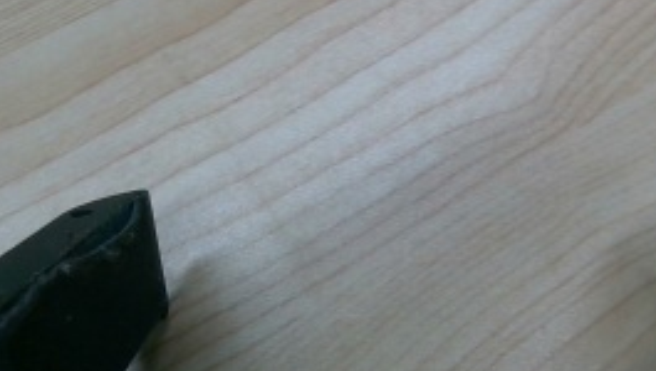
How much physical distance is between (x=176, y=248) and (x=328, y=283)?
28 mm

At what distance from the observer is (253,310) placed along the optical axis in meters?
0.093

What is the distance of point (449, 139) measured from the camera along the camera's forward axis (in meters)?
0.106

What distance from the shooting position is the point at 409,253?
0.314 ft

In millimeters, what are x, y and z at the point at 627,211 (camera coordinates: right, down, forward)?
(57, 5, 96)

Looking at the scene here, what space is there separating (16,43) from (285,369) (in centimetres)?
9.3

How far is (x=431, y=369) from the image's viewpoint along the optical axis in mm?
86

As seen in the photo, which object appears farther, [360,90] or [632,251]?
[360,90]

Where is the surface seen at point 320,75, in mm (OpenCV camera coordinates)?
(-1, -23, 115)

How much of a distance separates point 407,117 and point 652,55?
56 mm

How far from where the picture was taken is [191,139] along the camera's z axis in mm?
110

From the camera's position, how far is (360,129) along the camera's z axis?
0.356 ft

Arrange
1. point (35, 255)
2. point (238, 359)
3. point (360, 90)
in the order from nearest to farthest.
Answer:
point (35, 255) → point (238, 359) → point (360, 90)

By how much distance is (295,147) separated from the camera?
108 mm

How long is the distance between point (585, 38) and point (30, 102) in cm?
11.8

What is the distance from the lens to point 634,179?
98 mm

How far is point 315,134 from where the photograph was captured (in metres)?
0.109

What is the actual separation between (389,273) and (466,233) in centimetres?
1.6

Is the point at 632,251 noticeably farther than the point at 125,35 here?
No

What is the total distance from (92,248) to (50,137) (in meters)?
0.054

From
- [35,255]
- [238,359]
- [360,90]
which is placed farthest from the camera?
[360,90]

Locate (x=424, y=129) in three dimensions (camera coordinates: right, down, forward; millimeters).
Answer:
(20, -11, 107)

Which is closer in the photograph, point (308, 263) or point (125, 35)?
point (308, 263)
